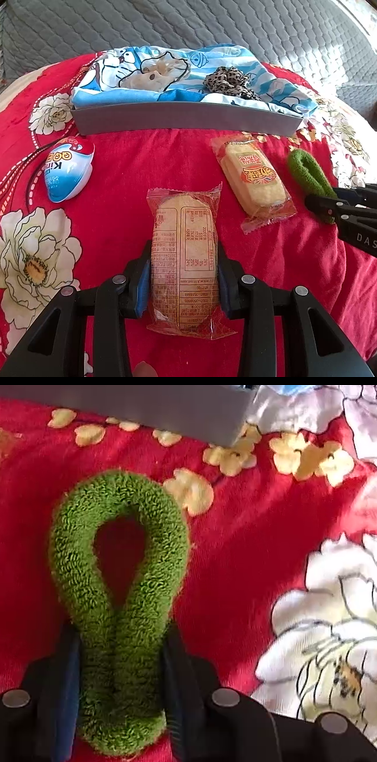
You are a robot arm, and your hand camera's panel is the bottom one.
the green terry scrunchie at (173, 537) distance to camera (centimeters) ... 12
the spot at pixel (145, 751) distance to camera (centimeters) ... 11
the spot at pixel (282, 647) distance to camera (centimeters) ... 12
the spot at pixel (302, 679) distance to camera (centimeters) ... 13
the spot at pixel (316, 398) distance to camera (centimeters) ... 18
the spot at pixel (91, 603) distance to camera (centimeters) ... 11
